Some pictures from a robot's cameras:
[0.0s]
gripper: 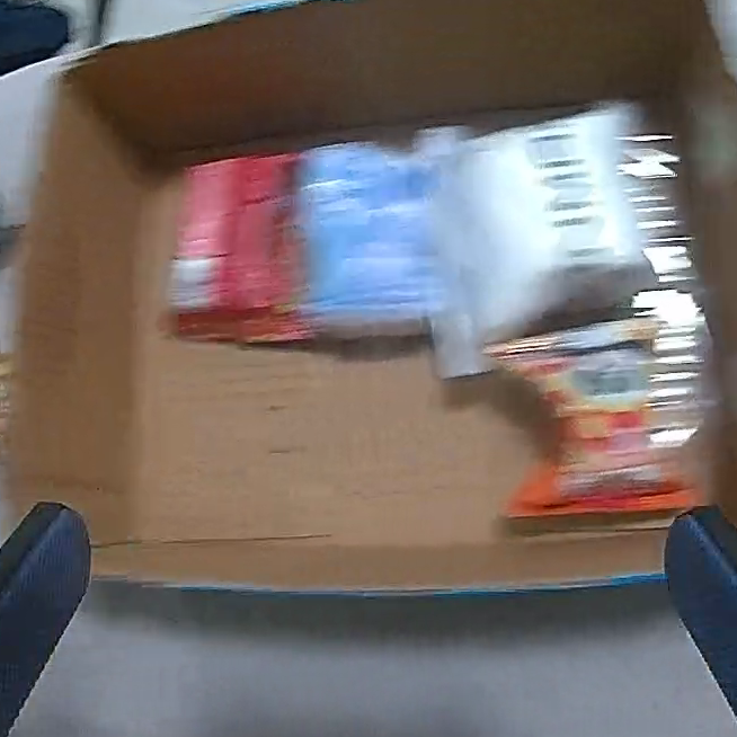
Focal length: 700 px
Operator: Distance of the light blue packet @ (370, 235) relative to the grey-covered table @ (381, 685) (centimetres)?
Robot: 22.5 cm
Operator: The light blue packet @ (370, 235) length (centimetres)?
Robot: 9.9 cm
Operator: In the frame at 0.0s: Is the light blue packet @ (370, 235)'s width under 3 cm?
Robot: no
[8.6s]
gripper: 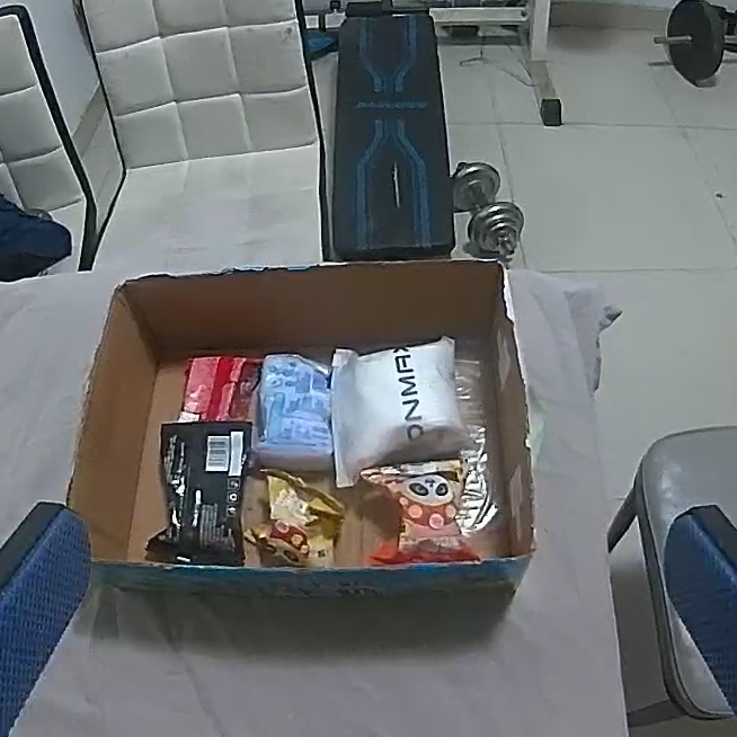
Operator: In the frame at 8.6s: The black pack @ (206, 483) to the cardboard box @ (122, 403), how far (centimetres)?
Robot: 10.2 cm
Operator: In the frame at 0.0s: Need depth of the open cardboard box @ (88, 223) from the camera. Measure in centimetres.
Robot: 35.0 cm
